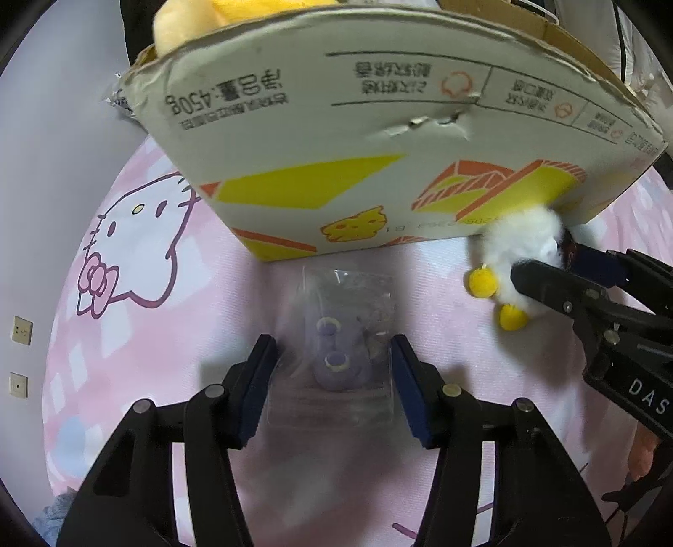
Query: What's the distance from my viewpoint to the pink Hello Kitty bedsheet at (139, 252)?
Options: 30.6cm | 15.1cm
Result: 15.1cm
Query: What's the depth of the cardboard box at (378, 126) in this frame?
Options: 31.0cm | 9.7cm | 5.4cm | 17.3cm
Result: 5.4cm
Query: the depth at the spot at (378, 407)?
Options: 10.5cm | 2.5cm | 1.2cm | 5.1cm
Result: 10.5cm
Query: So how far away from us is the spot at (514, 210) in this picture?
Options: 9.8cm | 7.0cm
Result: 9.8cm
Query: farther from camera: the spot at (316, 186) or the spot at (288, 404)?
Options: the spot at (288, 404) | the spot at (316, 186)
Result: the spot at (288, 404)
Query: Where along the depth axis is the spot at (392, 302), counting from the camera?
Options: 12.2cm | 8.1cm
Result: 12.2cm
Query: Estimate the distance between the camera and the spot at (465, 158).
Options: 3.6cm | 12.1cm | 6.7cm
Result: 6.7cm
